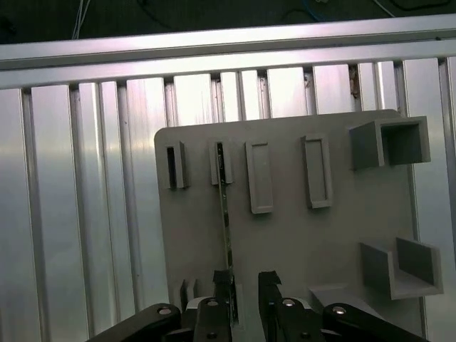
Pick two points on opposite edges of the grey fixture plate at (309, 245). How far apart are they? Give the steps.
Real size: about 20.5 cm
Edge pixels: (163, 241), (412, 220)
Size in the image = sqrt((412 - 163)^2 + (241 - 220)^2) = 250 px
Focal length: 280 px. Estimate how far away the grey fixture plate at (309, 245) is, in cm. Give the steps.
Distance = focal length * real size / size in the image = 280 * 20.5 / 250 = 23.0 cm
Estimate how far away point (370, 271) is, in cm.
21.5
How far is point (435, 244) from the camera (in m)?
0.239
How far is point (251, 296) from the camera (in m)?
0.227
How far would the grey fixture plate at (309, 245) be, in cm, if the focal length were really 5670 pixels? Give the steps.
Distance = focal length * real size / size in the image = 5670 * 20.5 / 250 = 464.9 cm
